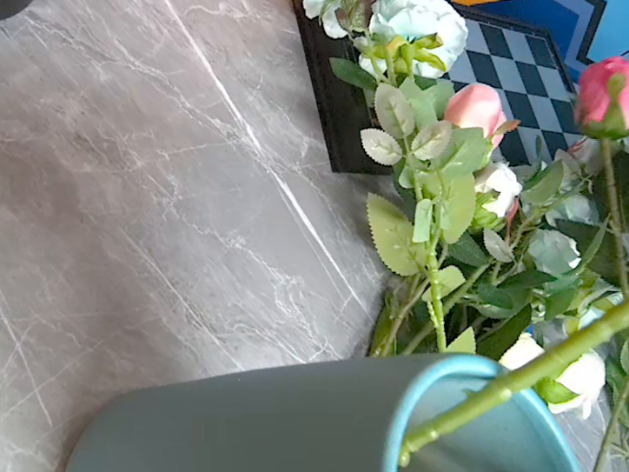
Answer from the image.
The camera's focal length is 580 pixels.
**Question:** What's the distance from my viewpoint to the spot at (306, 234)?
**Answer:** Around 42.9 cm

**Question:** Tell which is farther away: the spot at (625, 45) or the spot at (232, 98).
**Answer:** The spot at (625, 45)

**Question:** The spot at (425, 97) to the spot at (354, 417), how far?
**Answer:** Around 31.2 cm

